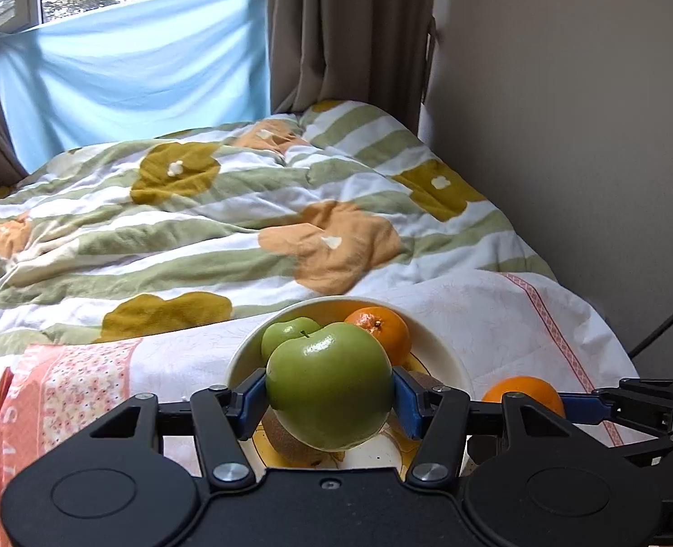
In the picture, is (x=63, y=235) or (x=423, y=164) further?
(x=423, y=164)

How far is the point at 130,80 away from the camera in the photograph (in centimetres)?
99.6

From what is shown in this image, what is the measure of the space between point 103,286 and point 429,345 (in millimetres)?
637

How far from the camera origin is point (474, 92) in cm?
98.4

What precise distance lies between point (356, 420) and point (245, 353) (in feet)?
0.56

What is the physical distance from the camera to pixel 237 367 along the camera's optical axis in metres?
0.25

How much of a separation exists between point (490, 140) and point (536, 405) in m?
1.13

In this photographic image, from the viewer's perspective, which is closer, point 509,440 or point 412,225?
point 509,440

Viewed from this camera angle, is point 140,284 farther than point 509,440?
Yes

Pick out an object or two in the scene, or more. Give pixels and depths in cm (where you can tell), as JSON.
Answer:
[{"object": "bowl", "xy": [445, 347], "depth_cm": 28.1}, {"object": "bed", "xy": [200, 220], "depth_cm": 70.0}, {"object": "window", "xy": [128, 75]}]

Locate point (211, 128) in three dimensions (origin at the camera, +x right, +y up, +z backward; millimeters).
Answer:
(-443, 527, -1077)

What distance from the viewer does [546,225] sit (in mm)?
854

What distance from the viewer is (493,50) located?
83.5 cm

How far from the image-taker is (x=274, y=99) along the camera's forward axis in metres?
1.16

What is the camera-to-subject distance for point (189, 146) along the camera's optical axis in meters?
0.82

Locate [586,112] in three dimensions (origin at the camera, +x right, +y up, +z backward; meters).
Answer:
(0.638, 0.428, -0.611)

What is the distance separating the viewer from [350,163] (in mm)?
832

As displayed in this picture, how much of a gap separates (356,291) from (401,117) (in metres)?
1.02
